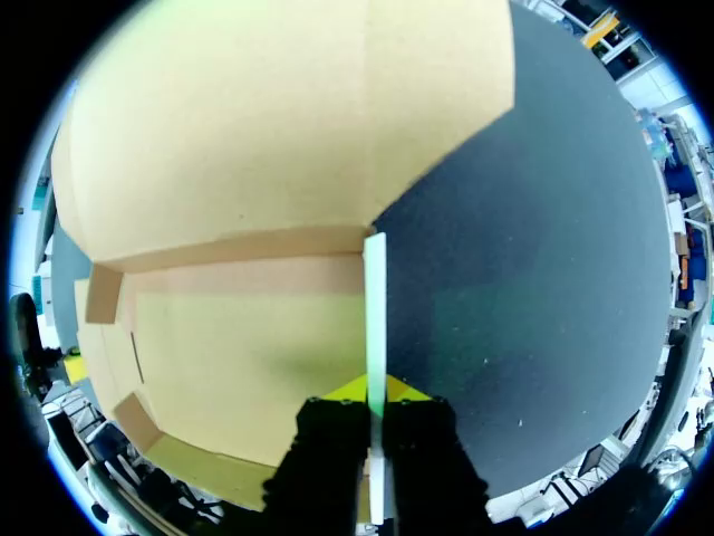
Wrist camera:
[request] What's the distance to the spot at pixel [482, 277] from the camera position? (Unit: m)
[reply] 0.109m.
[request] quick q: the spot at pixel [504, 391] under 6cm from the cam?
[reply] No.
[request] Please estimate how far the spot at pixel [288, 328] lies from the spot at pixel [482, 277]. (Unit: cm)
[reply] 9.9cm.
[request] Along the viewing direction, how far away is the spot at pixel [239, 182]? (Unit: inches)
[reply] 4.0in.
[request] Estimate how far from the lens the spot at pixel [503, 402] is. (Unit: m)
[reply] 0.114m.
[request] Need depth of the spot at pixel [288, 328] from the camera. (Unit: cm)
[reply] 10.6cm.
